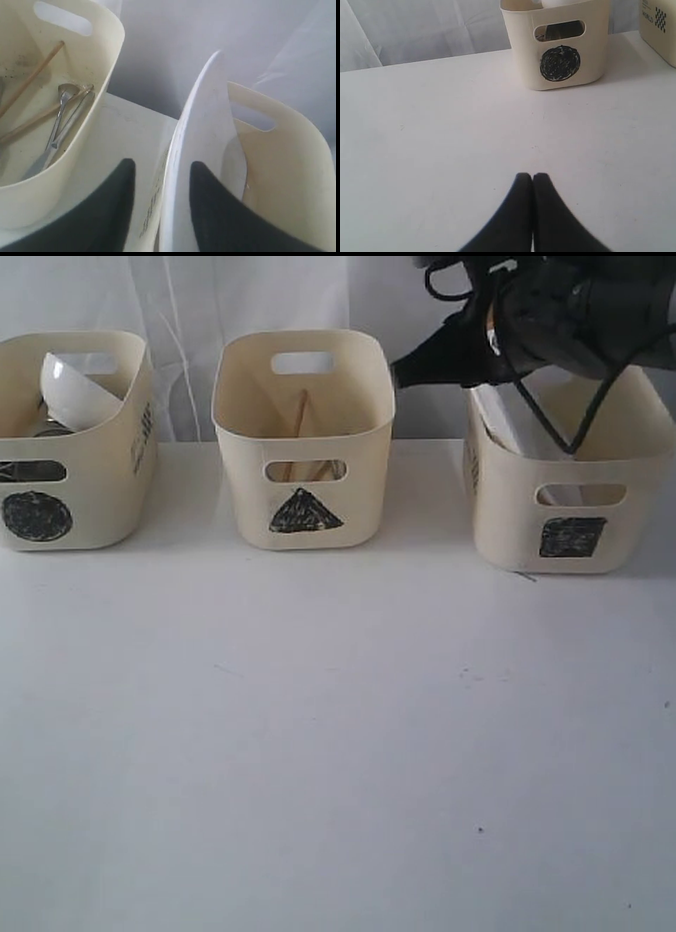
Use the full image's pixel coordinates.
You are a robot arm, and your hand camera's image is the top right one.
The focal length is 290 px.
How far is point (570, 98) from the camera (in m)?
0.48
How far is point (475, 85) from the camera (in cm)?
57.7
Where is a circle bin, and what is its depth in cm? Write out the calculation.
Position in the image: (524, 53)
Edges: (508, 39), (607, 39)
Size in pixels = 607 - 508 = 99 px
True size ≈ 15.9 cm
Distance from the camera = focal length · true size / size in pixels = 290 · 15.9 / 99 = 46.6 cm
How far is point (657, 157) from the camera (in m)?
0.35
